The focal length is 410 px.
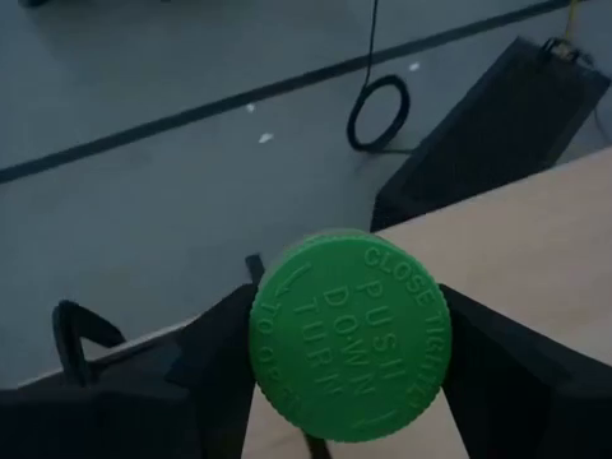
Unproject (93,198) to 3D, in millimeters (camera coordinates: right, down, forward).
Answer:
(-802, -118, 1556)

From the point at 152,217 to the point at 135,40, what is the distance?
0.961 metres

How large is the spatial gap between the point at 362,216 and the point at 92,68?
139.6 centimetres

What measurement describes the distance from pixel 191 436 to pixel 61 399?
0.030 metres

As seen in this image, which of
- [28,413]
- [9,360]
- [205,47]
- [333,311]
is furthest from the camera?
[205,47]

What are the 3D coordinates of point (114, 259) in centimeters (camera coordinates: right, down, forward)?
(-67.1, 10.5, 144.0)

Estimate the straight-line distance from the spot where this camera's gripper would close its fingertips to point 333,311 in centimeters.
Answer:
2.4

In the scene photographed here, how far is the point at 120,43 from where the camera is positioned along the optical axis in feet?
6.266

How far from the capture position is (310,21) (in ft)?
6.324

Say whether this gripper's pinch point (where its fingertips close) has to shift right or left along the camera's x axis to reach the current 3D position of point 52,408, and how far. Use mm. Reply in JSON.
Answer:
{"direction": "left", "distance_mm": 32}

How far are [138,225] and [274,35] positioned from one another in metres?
1.072

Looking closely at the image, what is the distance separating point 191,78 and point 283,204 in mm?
751

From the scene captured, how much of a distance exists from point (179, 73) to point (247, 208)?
758 mm

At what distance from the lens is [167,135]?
66.24 inches

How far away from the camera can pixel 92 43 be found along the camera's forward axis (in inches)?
75.57

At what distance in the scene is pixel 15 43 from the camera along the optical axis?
1950mm

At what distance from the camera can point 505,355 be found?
0.070 m

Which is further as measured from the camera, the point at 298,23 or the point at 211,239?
the point at 298,23

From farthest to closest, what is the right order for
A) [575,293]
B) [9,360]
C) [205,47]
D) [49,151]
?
[205,47] → [49,151] → [9,360] → [575,293]

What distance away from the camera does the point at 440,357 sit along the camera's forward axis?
0.088m

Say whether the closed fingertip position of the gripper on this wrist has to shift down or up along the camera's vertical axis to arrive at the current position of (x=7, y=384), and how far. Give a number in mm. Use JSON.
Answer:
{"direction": "down", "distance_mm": 462}

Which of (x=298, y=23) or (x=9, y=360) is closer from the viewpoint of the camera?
(x=9, y=360)

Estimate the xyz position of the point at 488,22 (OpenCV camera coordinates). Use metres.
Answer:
(0.809, -0.916, 1.816)

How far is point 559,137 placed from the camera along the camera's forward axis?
2.542ft

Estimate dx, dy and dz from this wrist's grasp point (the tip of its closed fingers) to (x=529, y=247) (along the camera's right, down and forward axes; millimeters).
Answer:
(158, -6, 199)

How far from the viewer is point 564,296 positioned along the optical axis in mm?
290

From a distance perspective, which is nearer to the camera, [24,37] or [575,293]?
[575,293]
